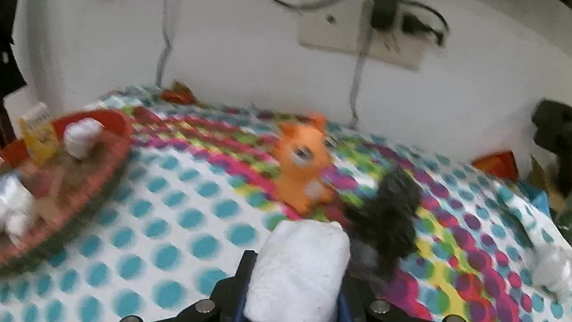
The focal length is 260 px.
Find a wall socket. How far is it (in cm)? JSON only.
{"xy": [334, 28], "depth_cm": 29.1}
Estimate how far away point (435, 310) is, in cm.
15.9
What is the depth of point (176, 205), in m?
0.23
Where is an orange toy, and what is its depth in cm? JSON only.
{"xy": [301, 152], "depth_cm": 19.9}
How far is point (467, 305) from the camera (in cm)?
15.8
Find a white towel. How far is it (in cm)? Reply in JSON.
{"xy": [301, 261], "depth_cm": 9.1}
